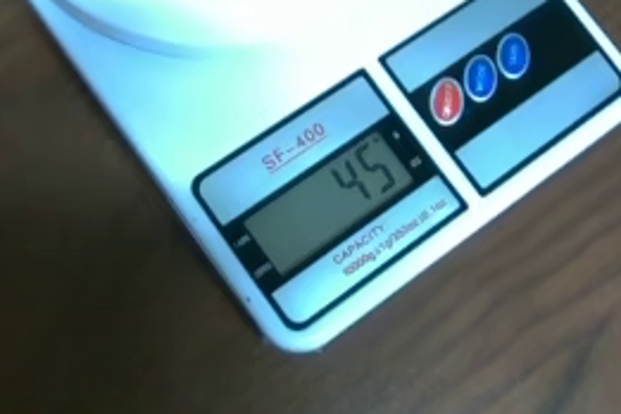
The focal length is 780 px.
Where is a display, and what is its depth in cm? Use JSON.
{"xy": [360, 179], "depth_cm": 23.9}
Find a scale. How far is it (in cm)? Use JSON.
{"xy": [348, 101], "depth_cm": 24.5}
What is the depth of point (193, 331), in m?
0.238
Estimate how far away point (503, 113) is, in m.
0.250
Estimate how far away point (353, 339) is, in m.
0.240
